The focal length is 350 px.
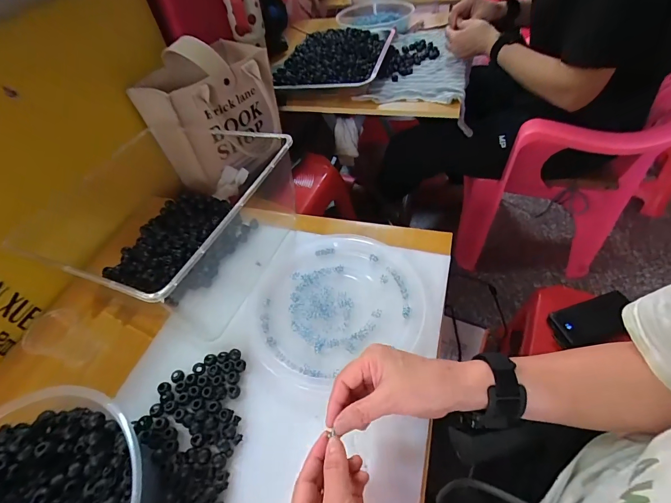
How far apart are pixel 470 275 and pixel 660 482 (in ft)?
2.857

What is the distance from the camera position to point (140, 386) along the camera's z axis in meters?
0.462

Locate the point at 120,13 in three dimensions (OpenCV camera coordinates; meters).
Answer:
(-0.420, -0.466, 0.686)

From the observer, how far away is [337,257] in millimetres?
568

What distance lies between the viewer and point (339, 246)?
579 millimetres

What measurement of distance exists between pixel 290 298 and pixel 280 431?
180 mm

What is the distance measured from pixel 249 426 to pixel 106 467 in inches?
5.69

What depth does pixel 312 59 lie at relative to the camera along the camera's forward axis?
0.827m

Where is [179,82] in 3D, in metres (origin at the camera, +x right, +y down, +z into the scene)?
(-0.325, -0.353, 0.730)

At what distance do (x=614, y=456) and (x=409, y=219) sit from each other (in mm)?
976

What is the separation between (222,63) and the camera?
65.3cm

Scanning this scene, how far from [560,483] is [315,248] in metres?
0.424

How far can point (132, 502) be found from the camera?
309 millimetres

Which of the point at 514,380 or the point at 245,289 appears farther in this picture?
the point at 245,289

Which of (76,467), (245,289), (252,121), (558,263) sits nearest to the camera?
(76,467)

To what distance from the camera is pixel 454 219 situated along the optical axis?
124.8cm

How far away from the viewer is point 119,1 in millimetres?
665

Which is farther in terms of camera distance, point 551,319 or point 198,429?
point 551,319

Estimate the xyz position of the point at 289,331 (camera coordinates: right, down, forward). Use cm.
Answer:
(-6.4, 11.3, 49.5)

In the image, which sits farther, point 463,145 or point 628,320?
point 463,145

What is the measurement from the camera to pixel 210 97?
26.21 inches

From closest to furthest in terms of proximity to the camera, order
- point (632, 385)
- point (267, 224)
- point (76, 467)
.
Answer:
point (632, 385) < point (76, 467) < point (267, 224)

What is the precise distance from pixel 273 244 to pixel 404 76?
1.776ft
